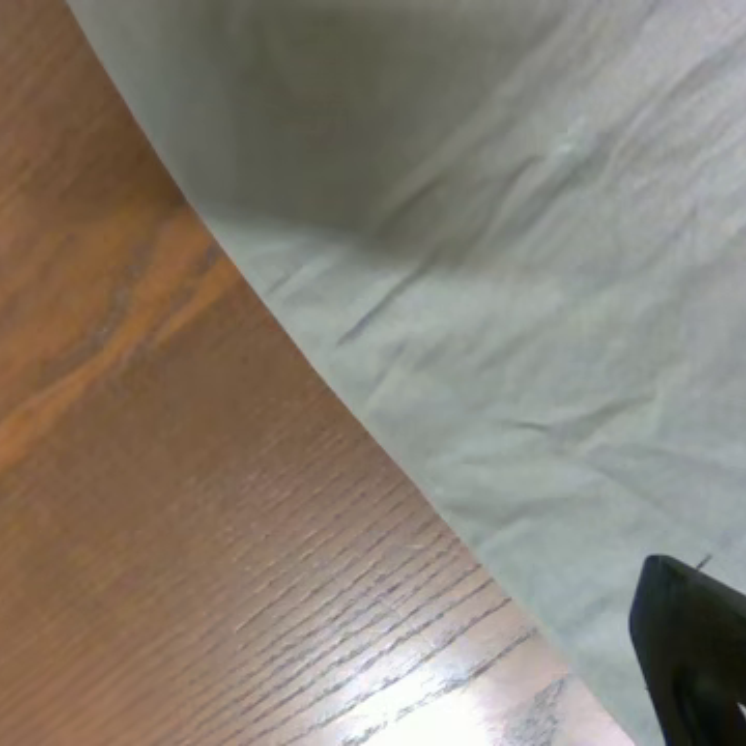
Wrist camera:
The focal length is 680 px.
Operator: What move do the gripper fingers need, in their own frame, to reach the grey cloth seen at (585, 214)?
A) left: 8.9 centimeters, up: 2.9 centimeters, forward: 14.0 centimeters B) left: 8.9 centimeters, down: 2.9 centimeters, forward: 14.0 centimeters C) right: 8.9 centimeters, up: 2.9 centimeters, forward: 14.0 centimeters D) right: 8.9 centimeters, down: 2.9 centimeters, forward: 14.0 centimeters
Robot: C)
